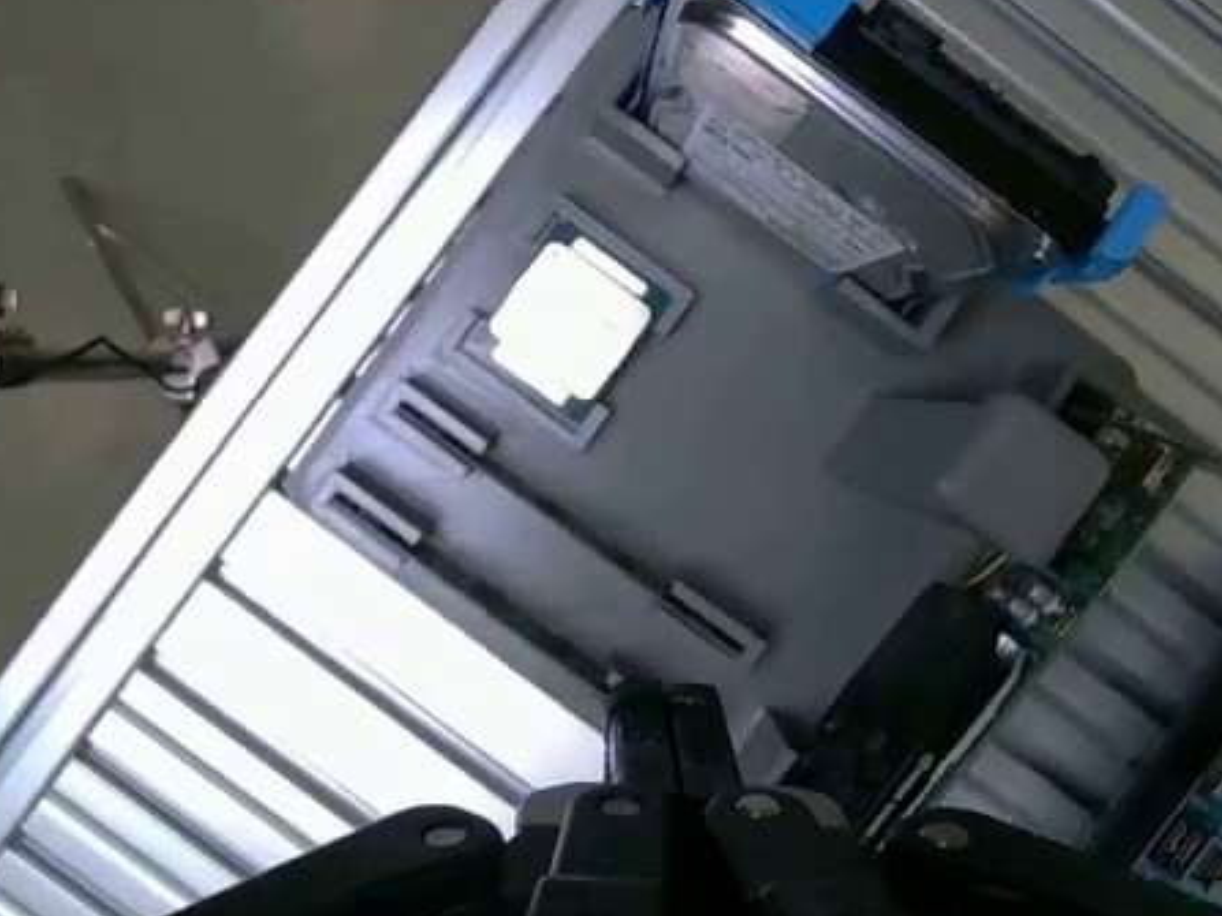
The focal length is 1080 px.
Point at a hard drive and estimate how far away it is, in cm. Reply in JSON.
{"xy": [862, 146], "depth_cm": 22.4}
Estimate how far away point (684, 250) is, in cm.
36.1
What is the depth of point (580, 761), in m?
0.370
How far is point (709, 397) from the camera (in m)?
0.361
